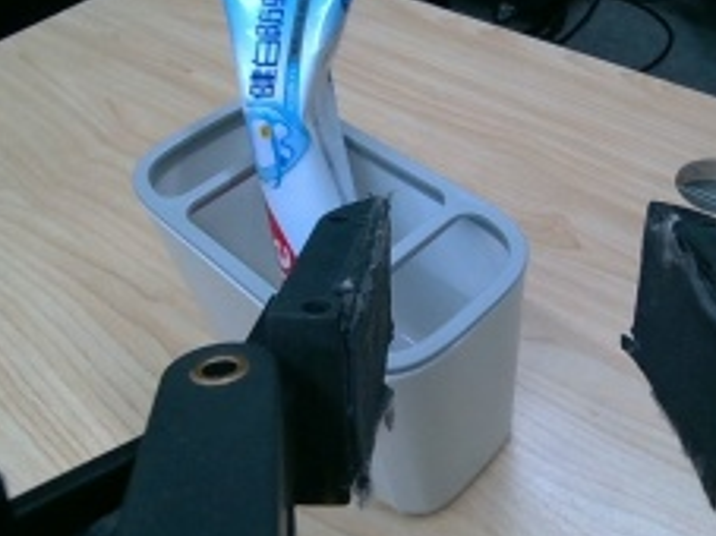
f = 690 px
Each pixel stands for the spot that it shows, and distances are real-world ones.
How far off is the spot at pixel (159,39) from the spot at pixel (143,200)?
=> 35.7 cm
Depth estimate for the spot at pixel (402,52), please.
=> 51.4 cm
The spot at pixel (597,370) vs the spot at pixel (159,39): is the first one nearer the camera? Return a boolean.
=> True
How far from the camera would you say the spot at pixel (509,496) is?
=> 27.7 cm
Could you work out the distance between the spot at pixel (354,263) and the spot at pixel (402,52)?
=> 45.7 cm
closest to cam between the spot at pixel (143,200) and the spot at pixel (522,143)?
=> The spot at pixel (143,200)
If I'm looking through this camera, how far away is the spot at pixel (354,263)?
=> 8.9 cm
